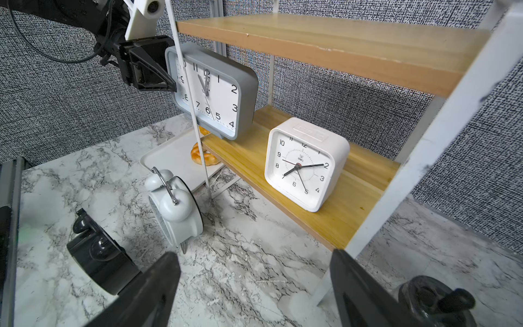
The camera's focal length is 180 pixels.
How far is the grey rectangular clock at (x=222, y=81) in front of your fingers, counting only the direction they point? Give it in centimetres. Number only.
21.0
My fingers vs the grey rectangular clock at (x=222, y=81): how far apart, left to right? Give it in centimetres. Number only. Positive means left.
4.8
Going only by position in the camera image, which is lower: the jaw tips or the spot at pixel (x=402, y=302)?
The spot at pixel (x=402, y=302)
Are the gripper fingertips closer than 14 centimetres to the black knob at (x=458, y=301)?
No
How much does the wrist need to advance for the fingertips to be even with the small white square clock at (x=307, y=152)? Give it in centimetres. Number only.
13.1
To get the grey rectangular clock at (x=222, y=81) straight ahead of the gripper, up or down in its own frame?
up
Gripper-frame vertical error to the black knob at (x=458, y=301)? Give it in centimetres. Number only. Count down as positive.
11.6
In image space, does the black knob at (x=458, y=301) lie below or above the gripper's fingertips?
Below
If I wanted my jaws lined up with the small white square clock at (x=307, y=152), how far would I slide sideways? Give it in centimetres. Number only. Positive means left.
-6.0
